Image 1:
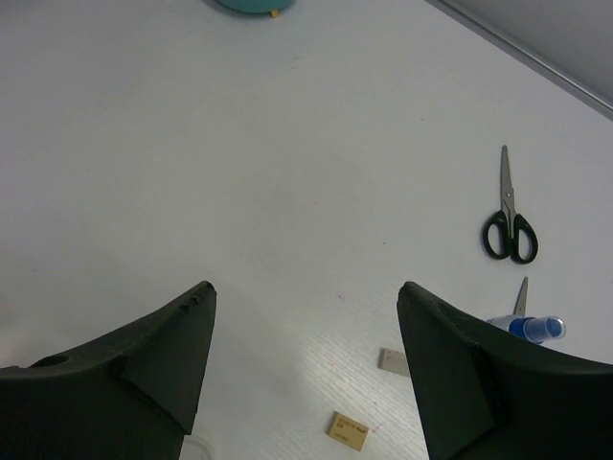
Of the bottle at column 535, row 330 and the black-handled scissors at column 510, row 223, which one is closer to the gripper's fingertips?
The bottle.
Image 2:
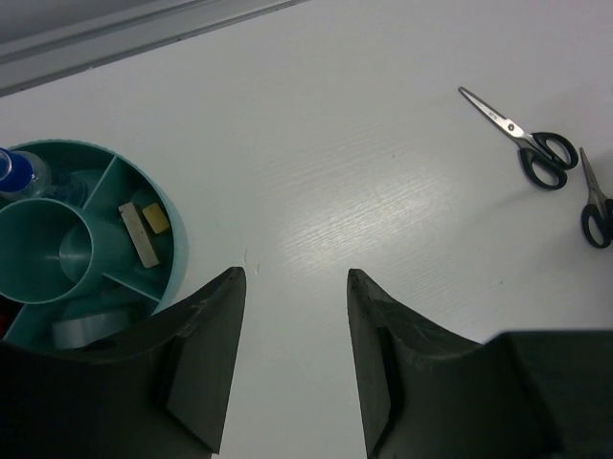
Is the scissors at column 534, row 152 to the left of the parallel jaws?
Nope.
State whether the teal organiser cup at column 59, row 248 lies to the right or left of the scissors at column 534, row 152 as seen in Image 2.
Left.
